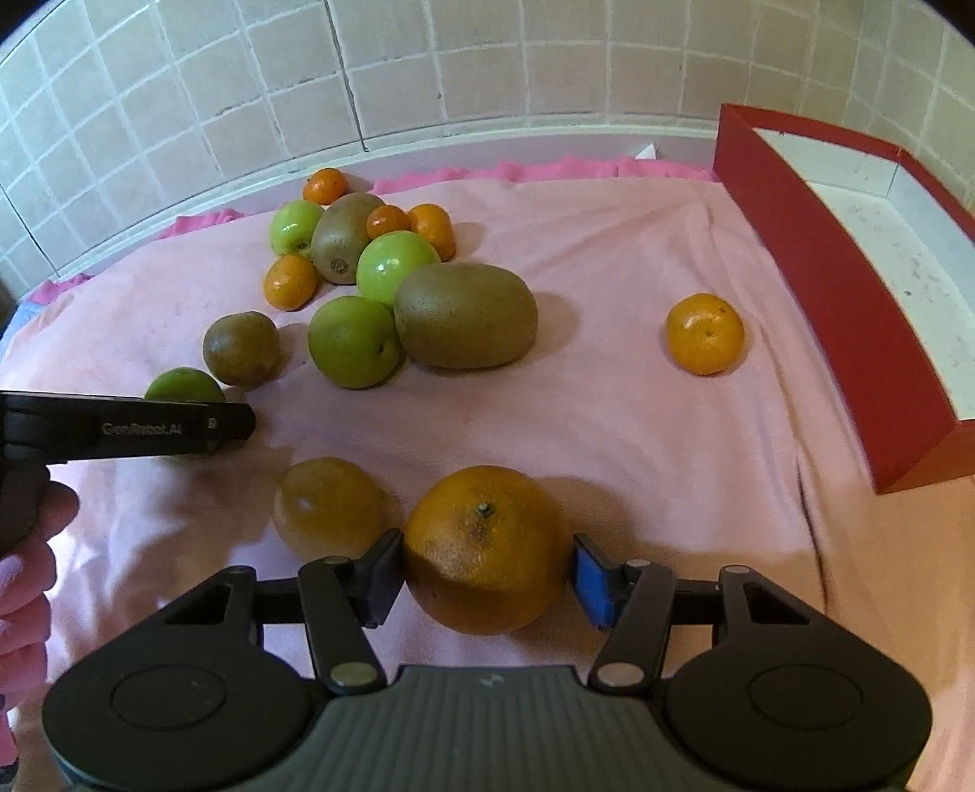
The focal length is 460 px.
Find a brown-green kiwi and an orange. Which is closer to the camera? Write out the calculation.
Brown-green kiwi: at (458, 314), depth: about 19.8 cm
Orange: at (485, 540), depth: about 11.9 cm
Depths: 11.9 < 19.8
Answer: orange
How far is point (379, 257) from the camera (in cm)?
22.8
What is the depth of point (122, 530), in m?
0.194
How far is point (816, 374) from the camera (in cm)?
20.7
